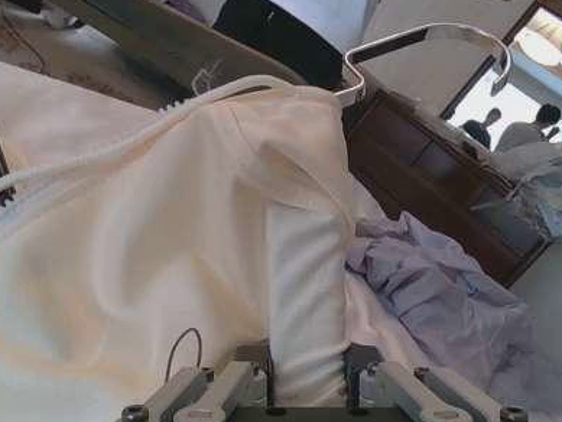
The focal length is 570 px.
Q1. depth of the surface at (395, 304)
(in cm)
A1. The distance from the camera to the surface at (395, 304) is 88.5 centimetres.

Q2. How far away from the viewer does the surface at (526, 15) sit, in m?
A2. From the lens, the surface at (526, 15) is about 3.122 metres away.

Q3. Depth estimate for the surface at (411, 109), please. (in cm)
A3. From where the picture was taken, the surface at (411, 109) is about 293.2 centimetres away.

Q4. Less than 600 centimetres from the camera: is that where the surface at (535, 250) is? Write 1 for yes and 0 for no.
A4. 1

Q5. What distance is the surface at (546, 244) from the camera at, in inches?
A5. The surface at (546, 244) has a depth from the camera of 103.1 inches.

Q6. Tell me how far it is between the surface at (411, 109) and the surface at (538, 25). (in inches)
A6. In the real scene, the surface at (411, 109) and the surface at (538, 25) are separated by 34.7 inches, point to point.

